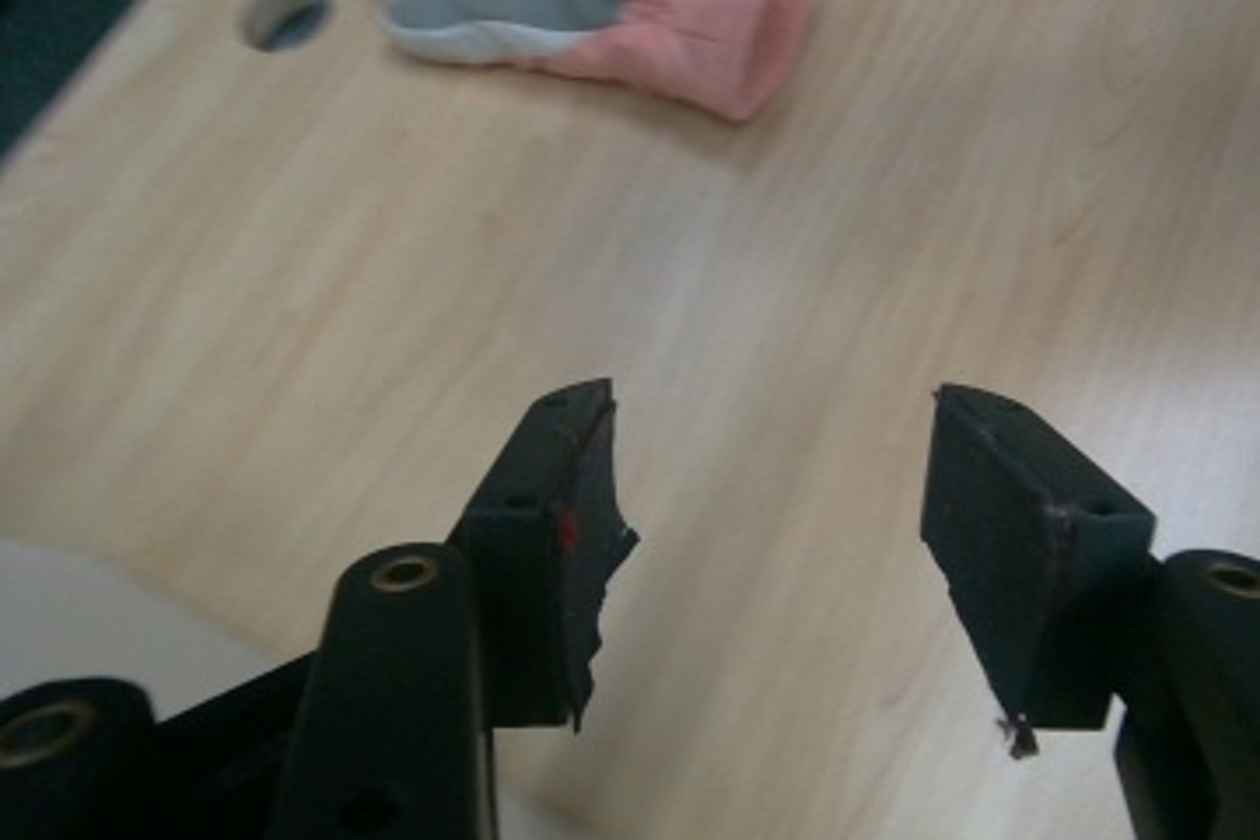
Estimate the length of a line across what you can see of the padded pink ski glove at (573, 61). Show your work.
True size ≈ 16.2 cm
Edges: (442, 61), (792, 61)
Size in the image = 792 - 442 = 350 px
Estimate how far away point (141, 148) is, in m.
0.368
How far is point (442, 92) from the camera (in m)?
0.355
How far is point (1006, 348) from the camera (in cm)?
28.2
